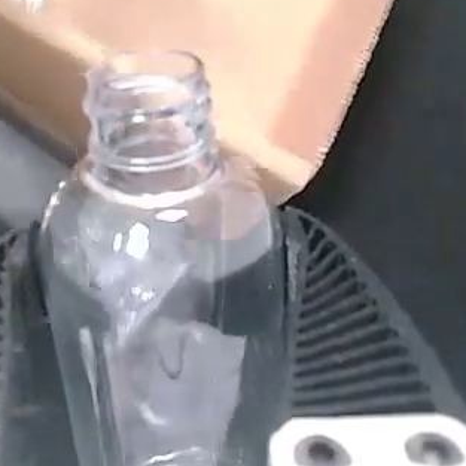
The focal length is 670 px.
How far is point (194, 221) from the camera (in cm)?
10.4
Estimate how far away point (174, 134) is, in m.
0.099
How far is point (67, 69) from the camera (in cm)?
17.9
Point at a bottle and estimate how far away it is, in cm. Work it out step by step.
Location: (164, 262)
Opposite edges: (46, 280), (285, 275)
Size in pixels = sqrt((285 - 46)^2 + (280 - 275)^2) = 239 px
Actual size: about 4.0 cm
Distance from the camera = focal length * actual size / size in pixels = 670 * 4.0 / 239 = 11.2 cm
